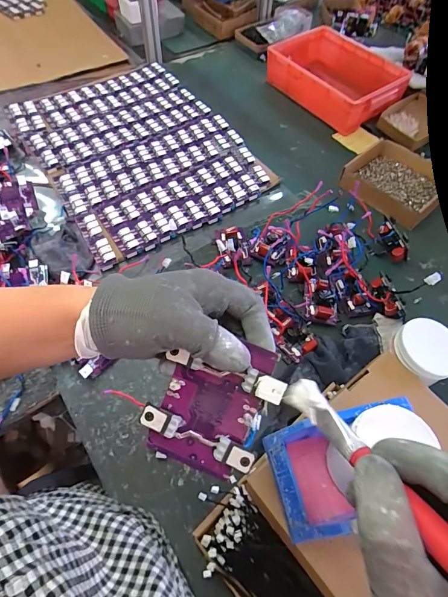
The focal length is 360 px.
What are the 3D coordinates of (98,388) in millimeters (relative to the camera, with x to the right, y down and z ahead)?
(-216, 154, 620)

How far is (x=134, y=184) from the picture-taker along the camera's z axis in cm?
86.9

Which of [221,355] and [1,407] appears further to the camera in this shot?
[1,407]

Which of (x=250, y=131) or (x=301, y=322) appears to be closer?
(x=301, y=322)

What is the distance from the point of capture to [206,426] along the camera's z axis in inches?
10.15

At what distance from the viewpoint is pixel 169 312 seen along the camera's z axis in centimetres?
22.8

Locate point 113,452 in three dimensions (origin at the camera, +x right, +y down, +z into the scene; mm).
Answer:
(-174, 242, 564)

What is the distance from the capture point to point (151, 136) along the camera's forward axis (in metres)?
0.97

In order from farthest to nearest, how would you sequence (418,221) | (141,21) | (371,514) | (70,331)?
(141,21) > (418,221) > (70,331) > (371,514)

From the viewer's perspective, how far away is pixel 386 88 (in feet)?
3.11

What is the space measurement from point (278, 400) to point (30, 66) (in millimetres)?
1452

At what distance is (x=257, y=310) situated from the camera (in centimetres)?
25.9

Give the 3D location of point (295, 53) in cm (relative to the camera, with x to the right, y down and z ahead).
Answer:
(23.1, -79.2, 116.2)

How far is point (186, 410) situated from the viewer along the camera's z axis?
10.15 inches

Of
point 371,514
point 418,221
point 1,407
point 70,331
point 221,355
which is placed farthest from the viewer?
point 418,221

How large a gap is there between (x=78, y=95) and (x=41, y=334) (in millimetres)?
1072

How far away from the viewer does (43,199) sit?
85.2 cm

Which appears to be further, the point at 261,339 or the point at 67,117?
the point at 67,117

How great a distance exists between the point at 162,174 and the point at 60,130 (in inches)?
13.28

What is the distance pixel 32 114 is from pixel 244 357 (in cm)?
109.1

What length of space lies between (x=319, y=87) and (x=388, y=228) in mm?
508

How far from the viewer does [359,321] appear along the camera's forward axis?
27.14 inches

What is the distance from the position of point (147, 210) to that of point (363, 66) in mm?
795
